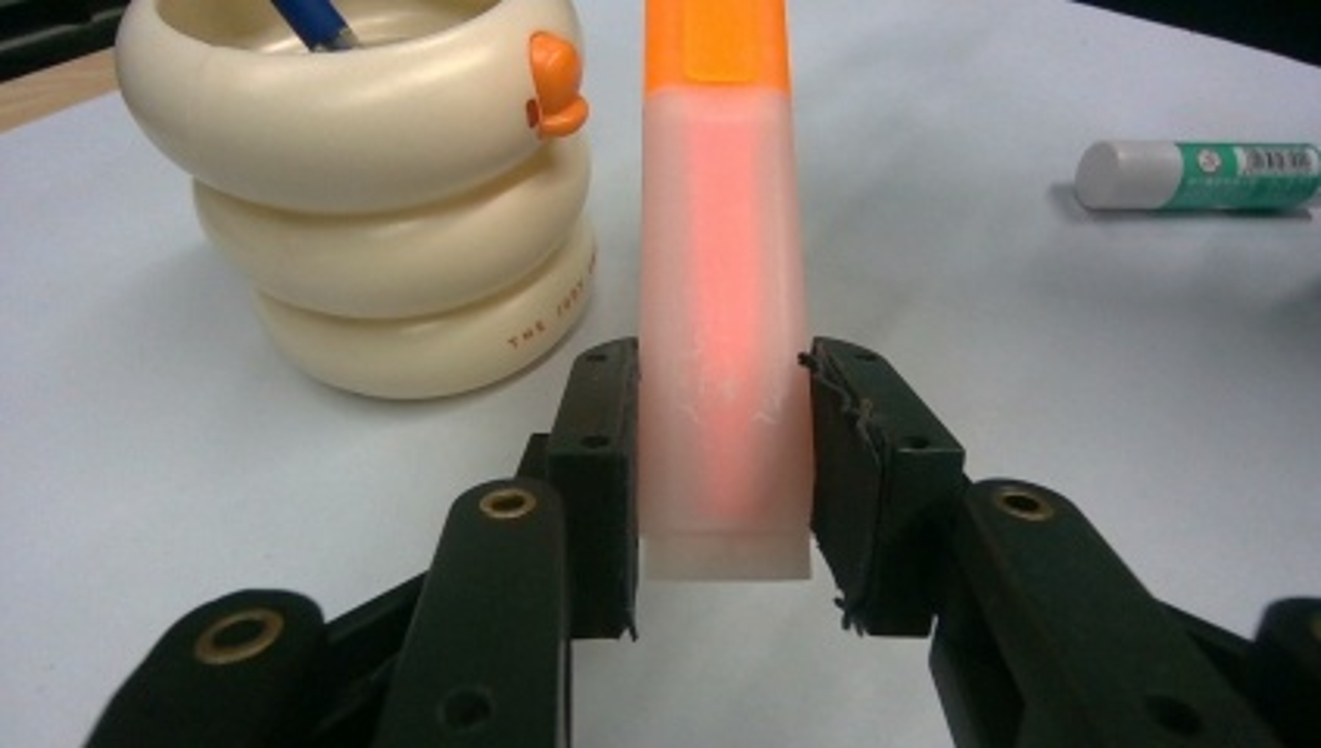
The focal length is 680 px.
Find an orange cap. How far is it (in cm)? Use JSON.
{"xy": [718, 38], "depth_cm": 10.4}
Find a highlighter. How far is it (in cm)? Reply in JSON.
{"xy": [721, 331], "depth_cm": 8.7}
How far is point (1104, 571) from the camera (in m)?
0.058
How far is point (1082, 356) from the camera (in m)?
0.219
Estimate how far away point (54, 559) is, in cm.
16.6
